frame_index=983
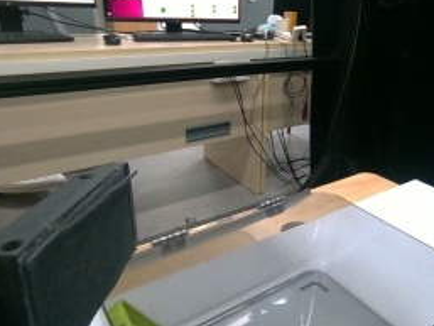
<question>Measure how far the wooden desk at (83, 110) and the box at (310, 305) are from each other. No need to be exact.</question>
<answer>1.2 meters.</answer>
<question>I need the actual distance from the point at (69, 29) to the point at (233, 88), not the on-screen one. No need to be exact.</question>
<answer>0.9 meters.</answer>
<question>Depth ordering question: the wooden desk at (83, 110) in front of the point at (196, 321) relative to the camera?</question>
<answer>No.</answer>
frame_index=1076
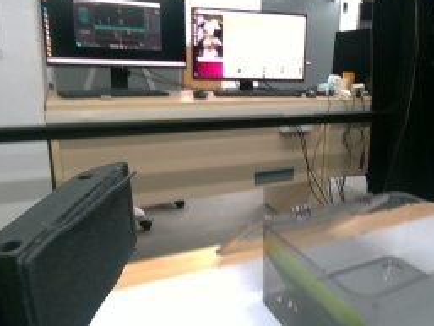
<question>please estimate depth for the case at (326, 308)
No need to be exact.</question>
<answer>0.3 meters.</answer>
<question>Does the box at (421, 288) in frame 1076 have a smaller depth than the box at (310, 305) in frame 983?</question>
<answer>Yes.</answer>
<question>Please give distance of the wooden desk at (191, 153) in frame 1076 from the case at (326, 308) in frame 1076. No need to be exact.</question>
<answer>1.3 meters.</answer>
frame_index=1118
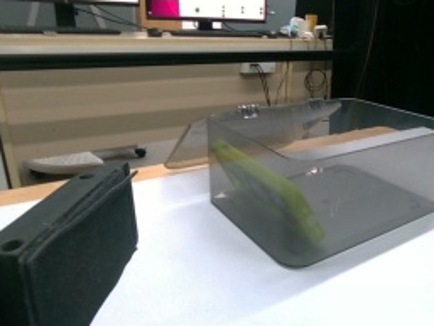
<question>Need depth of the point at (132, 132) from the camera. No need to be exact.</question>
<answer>1.5 meters.</answer>
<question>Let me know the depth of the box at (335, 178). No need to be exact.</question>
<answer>0.3 meters.</answer>
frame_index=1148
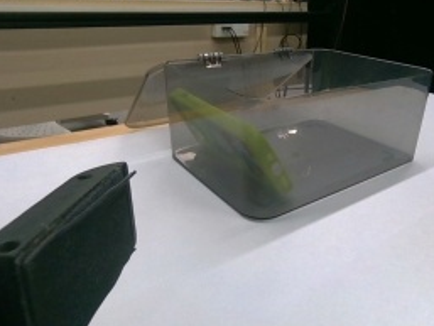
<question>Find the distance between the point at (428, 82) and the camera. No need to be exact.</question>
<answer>0.3 meters.</answer>
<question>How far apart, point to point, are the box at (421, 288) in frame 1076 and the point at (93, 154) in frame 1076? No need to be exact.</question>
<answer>1.3 meters.</answer>
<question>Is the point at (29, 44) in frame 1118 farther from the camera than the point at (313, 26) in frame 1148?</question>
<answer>No.</answer>
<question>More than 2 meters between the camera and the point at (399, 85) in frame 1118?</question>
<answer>No.</answer>
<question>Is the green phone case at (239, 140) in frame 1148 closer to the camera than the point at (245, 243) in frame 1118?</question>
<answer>Yes.</answer>
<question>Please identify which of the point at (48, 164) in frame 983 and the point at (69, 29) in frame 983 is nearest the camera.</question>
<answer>The point at (48, 164) in frame 983.</answer>
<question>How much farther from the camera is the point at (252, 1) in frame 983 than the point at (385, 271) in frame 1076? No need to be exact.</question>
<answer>3.7 meters.</answer>
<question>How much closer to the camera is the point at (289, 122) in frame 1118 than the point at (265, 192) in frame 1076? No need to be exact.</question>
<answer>1.9 meters.</answer>
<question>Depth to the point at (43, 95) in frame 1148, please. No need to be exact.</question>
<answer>1.4 meters.</answer>
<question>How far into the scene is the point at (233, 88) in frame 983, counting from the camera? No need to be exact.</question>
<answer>1.5 meters.</answer>
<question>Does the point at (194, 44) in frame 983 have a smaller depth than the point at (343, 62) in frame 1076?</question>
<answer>Yes.</answer>
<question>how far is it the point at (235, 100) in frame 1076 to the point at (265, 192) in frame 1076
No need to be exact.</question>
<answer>1.0 meters.</answer>
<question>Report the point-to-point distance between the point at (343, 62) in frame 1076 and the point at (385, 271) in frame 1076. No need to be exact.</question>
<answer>1.9 meters.</answer>
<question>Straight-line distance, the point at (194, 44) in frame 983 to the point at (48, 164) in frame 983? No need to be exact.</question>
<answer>0.7 meters.</answer>
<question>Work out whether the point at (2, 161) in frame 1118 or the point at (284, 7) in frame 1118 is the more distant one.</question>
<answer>The point at (284, 7) in frame 1118.</answer>
